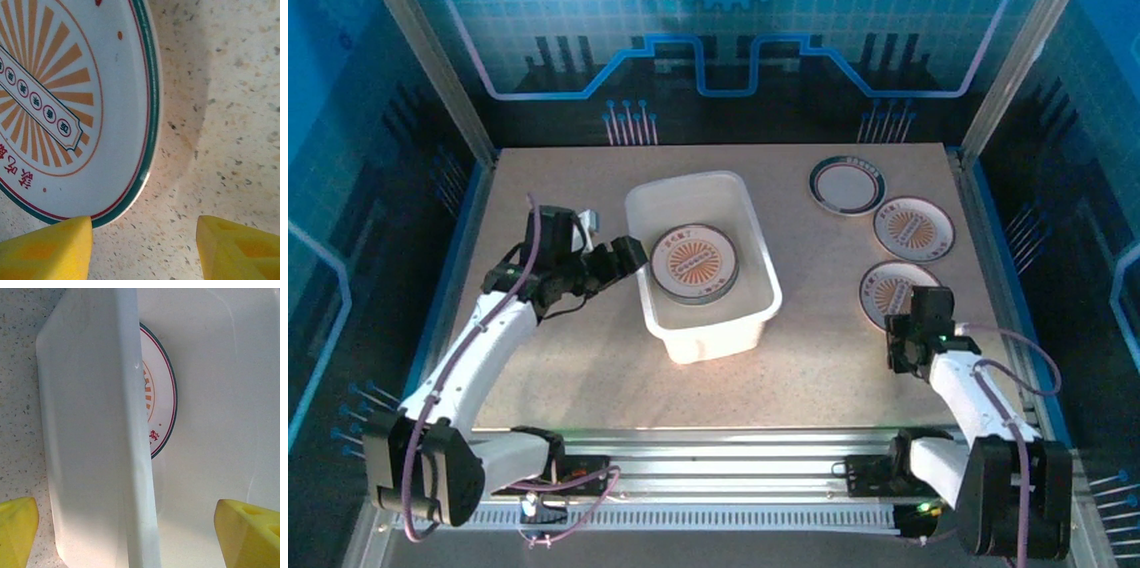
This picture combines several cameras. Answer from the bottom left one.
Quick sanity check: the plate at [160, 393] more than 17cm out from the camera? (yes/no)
yes

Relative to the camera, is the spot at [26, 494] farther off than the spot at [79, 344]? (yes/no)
yes

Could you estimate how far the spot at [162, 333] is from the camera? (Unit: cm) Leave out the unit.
31.5

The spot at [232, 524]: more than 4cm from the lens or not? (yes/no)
yes

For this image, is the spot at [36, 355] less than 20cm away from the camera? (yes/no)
no

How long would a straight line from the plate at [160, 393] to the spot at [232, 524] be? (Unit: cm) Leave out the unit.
24.6

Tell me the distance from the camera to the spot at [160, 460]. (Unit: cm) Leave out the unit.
36.7

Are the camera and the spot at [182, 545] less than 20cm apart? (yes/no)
no

